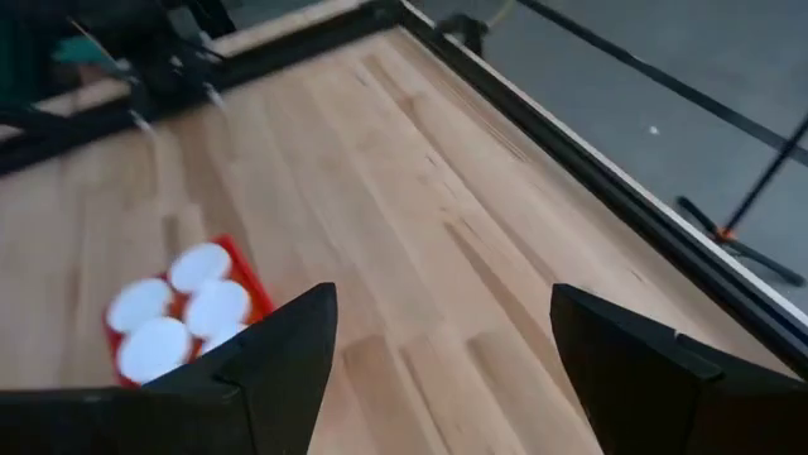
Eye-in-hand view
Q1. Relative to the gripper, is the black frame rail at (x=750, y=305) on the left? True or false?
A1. False

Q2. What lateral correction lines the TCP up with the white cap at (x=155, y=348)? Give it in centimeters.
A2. 18.6 cm left

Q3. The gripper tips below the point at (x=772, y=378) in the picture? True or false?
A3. False

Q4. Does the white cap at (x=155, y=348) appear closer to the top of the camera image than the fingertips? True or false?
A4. False

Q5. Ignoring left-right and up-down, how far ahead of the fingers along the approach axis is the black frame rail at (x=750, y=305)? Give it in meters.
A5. 0.160 m

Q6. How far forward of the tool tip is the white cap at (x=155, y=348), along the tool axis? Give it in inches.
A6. 5.3 in

